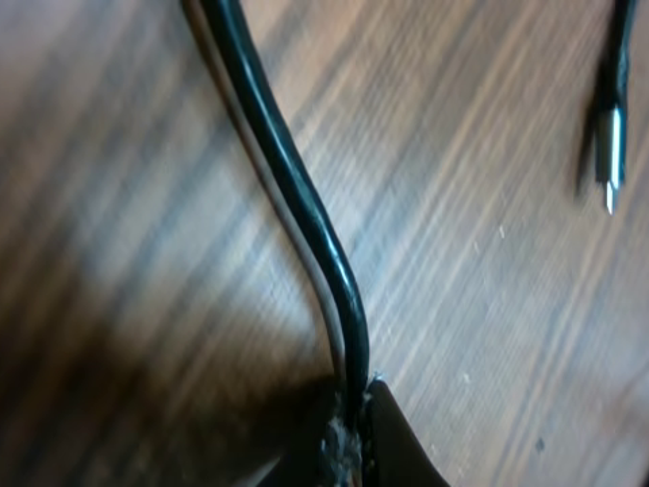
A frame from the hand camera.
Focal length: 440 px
Depth of pixel 325,359 from the viewer?
0.092 m.

Is the separation between pixel 165,276 and the camera under 0.091 m? (yes/no)
yes

What depth does the camera see pixel 553,315 at?
Its depth is about 0.142 m.

Where along the depth axis is pixel 533,367, counting from the camera?
I'd estimate 0.144 m.

Depth reading at pixel 419,134?
I'd say 0.091 m.

What is the distance between the camera and pixel 30,445?
I'd estimate 0.066 m.

Give me the range from the camera to pixel 257,232.
0.077 m or so.

